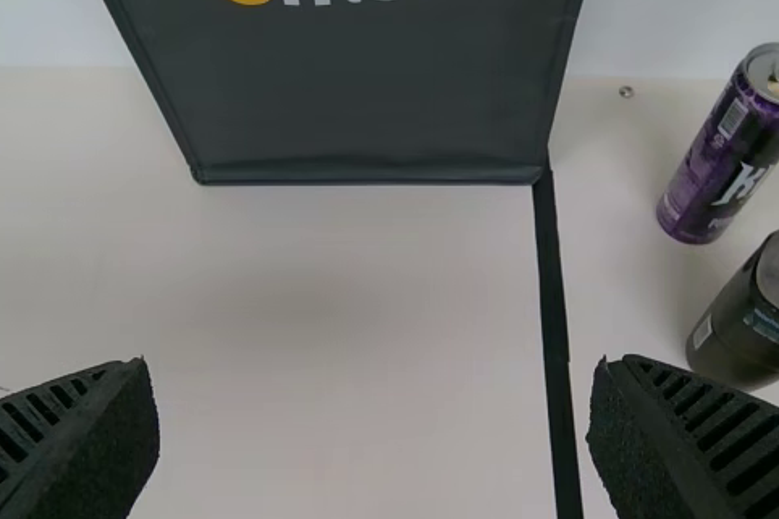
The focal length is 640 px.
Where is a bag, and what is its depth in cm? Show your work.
Location: (298, 63)
Opposite edges: (138, 65), (564, 65)
Span in the image = 564 − 138 = 426 px
True span ≈ 28.7 cm
Distance = focal length × true span / span in the image = 640 × 28.7 / 426 = 43.1 cm
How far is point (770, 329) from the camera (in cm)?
37.5
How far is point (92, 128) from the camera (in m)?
0.558
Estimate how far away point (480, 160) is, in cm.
51.7
